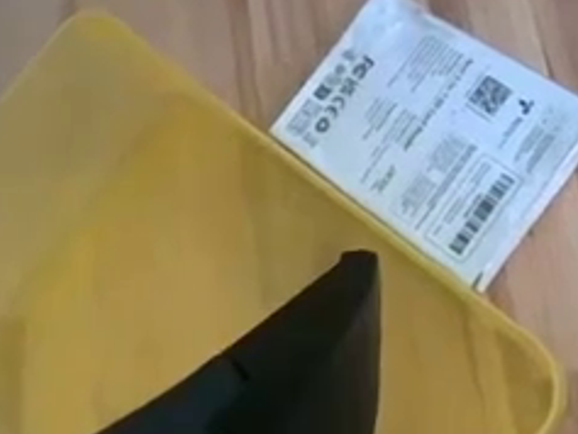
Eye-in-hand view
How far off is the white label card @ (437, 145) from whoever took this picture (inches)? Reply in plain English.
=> The white label card @ (437, 145) has a depth from the camera of 12.3 inches.
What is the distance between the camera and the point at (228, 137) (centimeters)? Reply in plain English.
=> The point at (228, 137) has a depth from the camera of 38.0 centimeters.
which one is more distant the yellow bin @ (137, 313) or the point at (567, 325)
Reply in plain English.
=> Between the yellow bin @ (137, 313) and the point at (567, 325), the greater distance from the camera belongs to the yellow bin @ (137, 313).
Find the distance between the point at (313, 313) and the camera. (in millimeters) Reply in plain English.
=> Looking through the camera, the point at (313, 313) is about 87 millimeters away.
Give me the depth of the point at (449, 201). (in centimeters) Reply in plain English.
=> Seen from the camera, the point at (449, 201) lies at a depth of 30.5 centimeters.
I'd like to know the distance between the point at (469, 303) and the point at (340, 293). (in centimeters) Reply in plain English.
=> distance from the point at (469, 303) to the point at (340, 293) is roughly 22.5 centimeters
